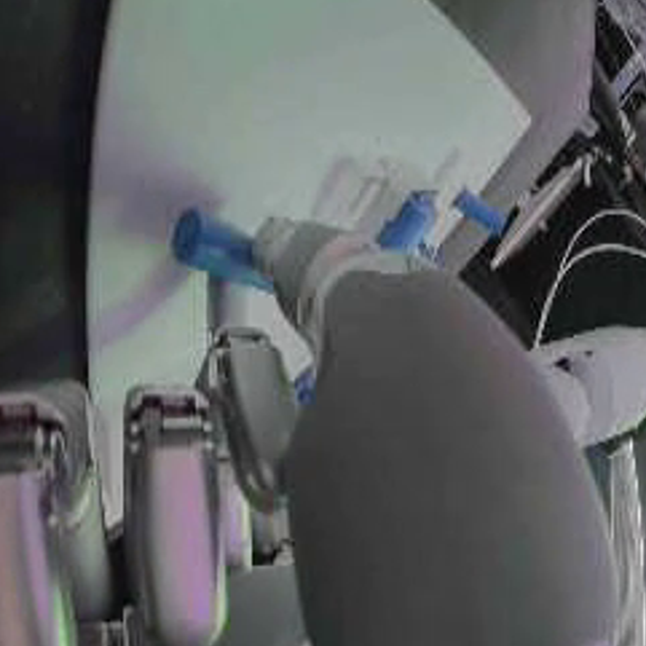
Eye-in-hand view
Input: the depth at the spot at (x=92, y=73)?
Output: Measured from the camera, the spot at (x=92, y=73) is 6.6 cm away.
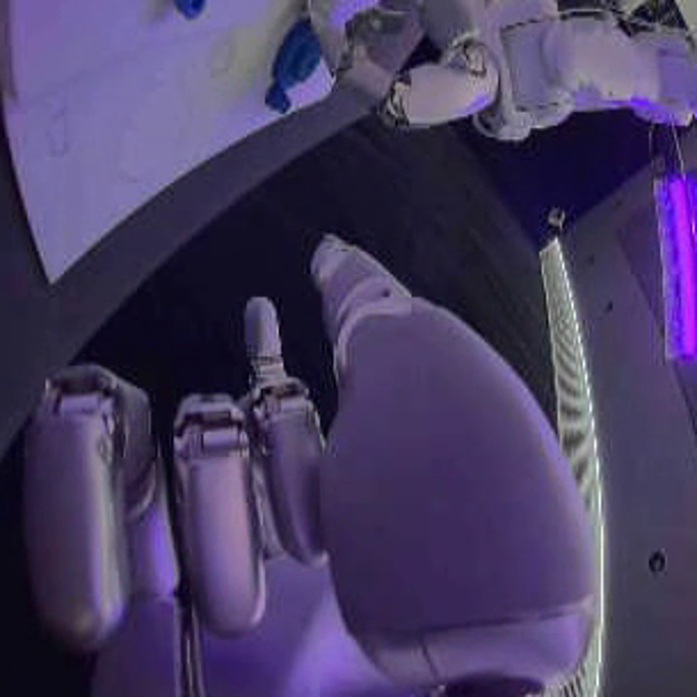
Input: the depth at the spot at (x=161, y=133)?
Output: Measured from the camera, the spot at (x=161, y=133) is 17.1 cm away.
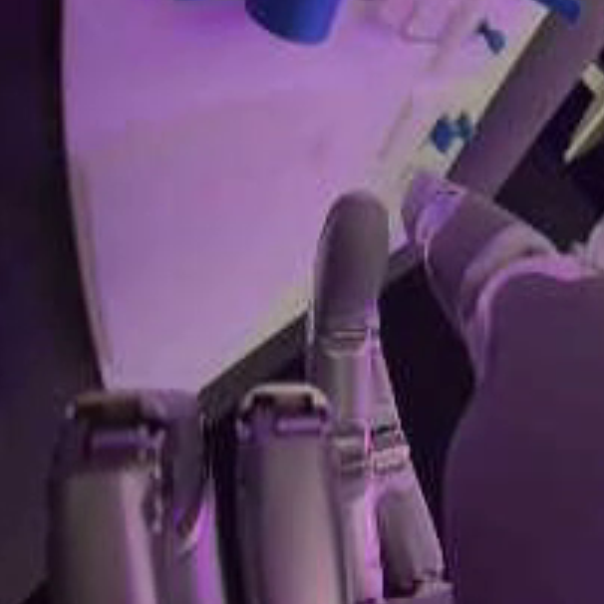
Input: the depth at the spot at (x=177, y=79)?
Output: Measured from the camera, the spot at (x=177, y=79) is 15.0 cm away.
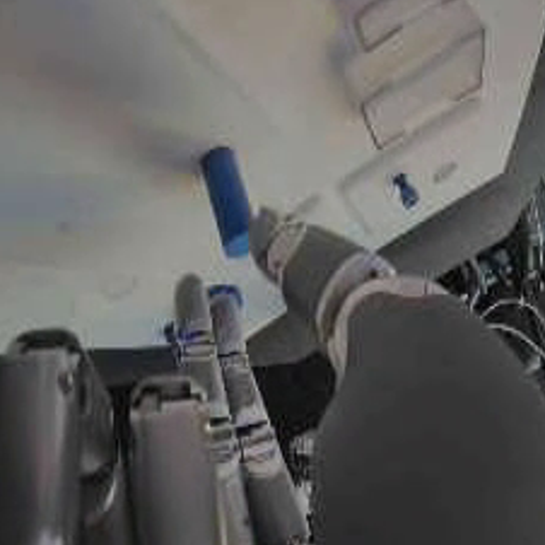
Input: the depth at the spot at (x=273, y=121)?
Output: Measured from the camera, the spot at (x=273, y=121) is 16.0 cm away.
